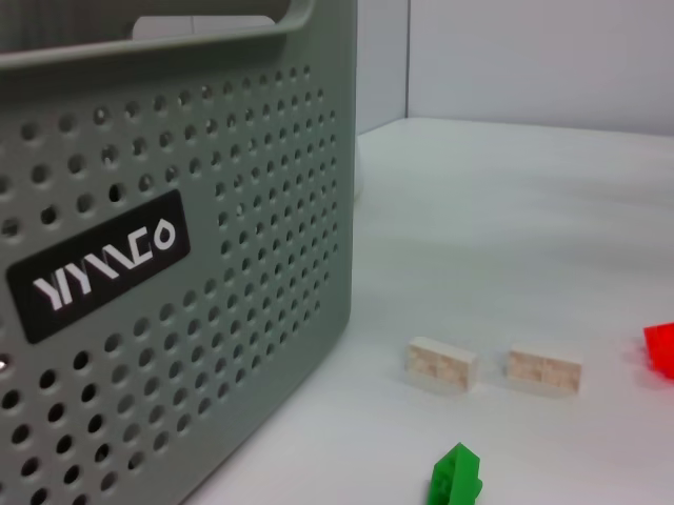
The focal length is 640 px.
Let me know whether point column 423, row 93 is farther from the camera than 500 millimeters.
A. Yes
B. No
A
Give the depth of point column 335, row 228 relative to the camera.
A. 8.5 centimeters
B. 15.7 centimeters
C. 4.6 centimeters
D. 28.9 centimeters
D
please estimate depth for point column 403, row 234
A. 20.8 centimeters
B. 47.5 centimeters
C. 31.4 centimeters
B
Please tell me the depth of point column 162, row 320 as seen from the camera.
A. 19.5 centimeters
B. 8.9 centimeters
A
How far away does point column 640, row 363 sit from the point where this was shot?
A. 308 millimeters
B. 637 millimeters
A
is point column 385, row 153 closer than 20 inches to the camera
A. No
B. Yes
A
